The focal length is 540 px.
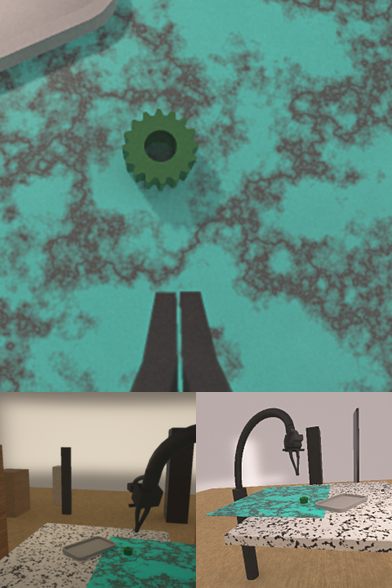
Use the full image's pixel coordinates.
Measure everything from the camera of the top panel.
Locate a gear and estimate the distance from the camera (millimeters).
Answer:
[166,135], 234 millimeters

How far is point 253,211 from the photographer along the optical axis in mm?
249

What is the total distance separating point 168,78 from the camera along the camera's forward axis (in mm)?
253

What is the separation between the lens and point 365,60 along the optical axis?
0.867ft

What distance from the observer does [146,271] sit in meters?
0.241

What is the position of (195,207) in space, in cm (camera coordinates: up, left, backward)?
(-0.5, 0.0, -24.7)

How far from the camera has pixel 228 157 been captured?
0.251 meters

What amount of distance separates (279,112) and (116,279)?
10.9 cm

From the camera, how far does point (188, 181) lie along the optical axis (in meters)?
0.248

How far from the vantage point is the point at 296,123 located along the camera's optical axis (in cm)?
25.7

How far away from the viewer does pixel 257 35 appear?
26.0 cm

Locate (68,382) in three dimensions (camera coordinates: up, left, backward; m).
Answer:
(-0.080, 0.054, -0.231)
